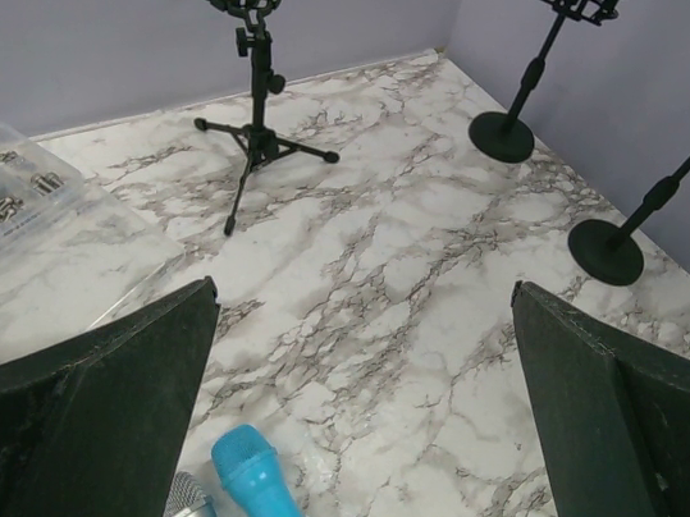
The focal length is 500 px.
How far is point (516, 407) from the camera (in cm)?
53.2
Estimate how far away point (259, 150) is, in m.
0.603
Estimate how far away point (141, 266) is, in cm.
53.1
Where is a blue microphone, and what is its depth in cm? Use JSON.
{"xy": [246, 462], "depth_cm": 39.2}
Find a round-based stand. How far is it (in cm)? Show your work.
Location: (616, 266)
Edge pixels: (578, 225), (634, 280)
Apparent size = √((634 − 578)² + (280 − 225)²) = 78 px
True size ≈ 10.5 cm
Distance = focal length × true size / apparent size = 500 × 10.5 / 78 = 67.3 cm
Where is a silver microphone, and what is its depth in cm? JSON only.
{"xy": [190, 509], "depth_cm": 36.5}
